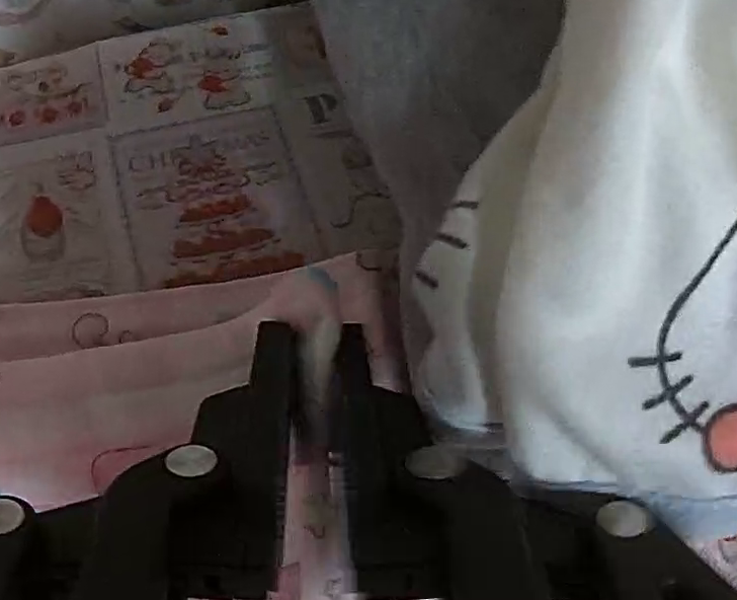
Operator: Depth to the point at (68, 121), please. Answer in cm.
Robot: Maybe 16.7 cm.
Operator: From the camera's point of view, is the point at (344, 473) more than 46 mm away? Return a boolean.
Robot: True
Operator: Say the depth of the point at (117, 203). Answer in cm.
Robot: Approximately 16.3 cm.
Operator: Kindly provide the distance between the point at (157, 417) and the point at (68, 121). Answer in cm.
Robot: About 9.5 cm apart.
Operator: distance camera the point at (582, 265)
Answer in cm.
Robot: Its depth is about 6.6 cm.
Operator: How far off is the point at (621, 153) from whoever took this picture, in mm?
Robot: The camera is 62 mm from the point at (621, 153).
